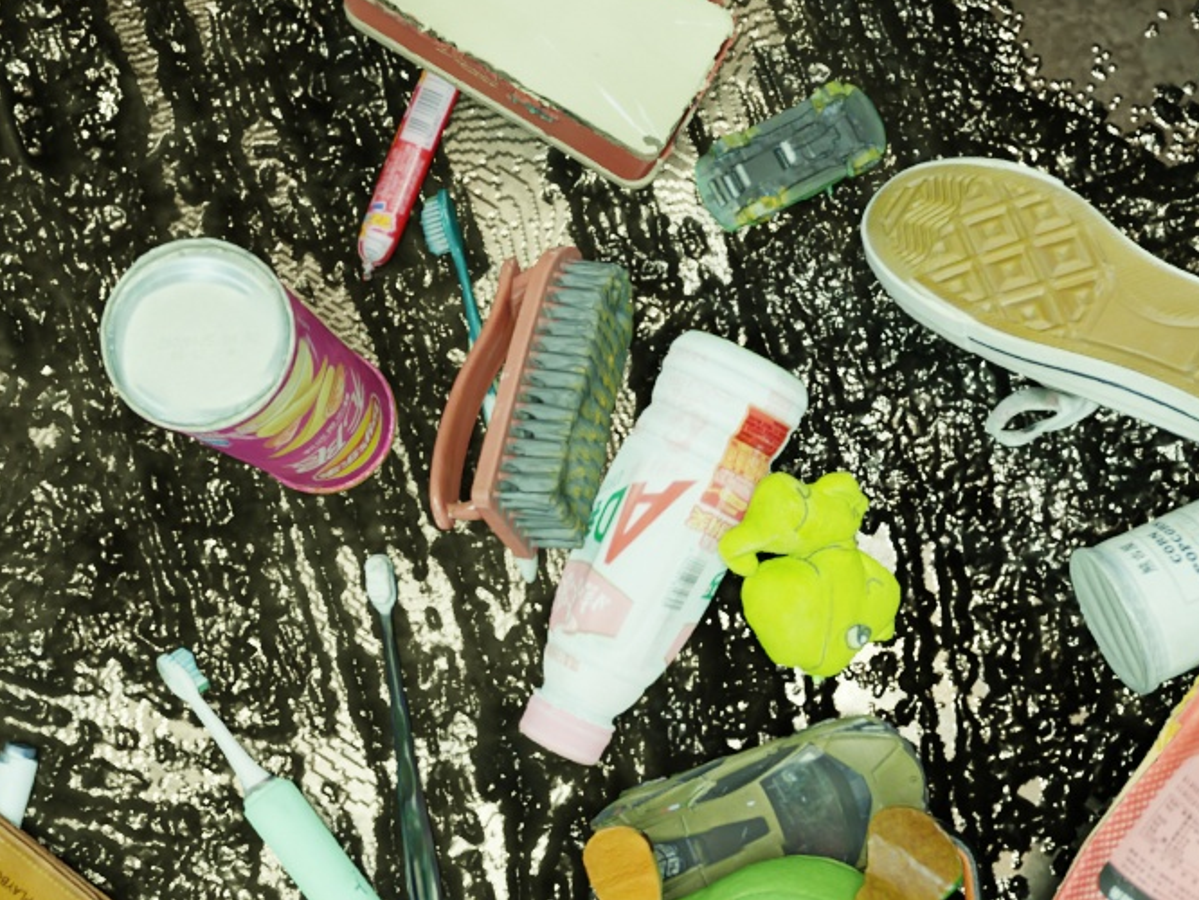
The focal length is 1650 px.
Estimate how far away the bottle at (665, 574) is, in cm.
74.8
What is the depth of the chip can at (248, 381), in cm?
68.0
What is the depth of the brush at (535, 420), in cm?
74.3
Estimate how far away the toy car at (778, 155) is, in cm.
77.0
